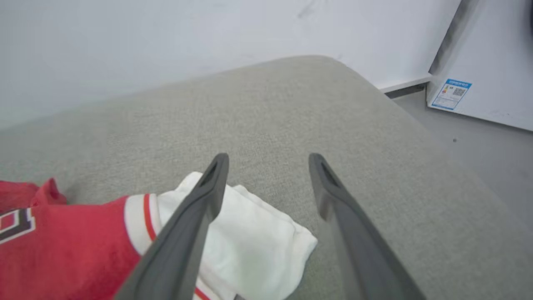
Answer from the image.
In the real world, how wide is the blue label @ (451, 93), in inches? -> 3.4 inches
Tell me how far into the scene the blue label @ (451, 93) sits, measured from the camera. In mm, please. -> 711 millimetres
